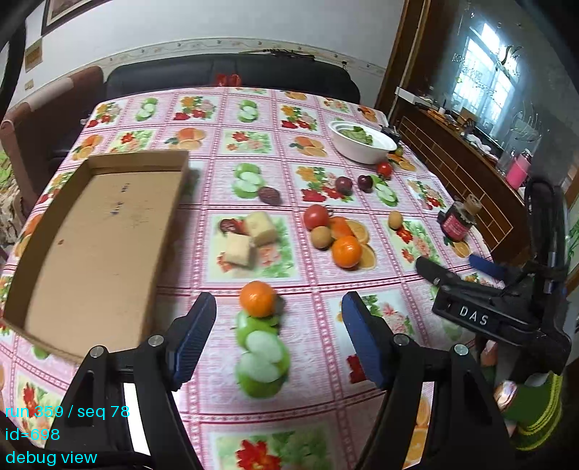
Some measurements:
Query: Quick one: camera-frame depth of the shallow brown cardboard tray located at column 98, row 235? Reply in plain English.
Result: Roughly 215 mm.
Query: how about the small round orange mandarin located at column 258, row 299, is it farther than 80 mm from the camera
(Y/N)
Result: Y
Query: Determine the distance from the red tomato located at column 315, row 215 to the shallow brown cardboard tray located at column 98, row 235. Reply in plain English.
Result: It's about 280 mm.
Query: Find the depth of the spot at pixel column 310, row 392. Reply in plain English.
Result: The spot at pixel column 310, row 392 sits about 157 mm away.
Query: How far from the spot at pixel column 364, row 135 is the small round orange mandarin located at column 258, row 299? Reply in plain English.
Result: Estimated: 407 mm.
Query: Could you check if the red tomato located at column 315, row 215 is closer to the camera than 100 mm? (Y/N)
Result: N
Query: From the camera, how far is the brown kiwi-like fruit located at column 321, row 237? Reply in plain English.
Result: Looks like 254 mm.
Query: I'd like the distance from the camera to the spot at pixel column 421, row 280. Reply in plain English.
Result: 255 mm, roughly.
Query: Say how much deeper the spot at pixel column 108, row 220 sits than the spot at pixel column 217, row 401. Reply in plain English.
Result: by 91 mm
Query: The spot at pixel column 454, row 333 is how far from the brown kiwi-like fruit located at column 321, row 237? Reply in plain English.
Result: They're about 223 mm apart.
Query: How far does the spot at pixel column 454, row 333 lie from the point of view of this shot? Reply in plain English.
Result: 200 mm, roughly.
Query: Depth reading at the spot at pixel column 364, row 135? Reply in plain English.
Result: Depth: 413 mm.
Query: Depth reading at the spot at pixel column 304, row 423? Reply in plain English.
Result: It's roughly 135 mm from the lens.
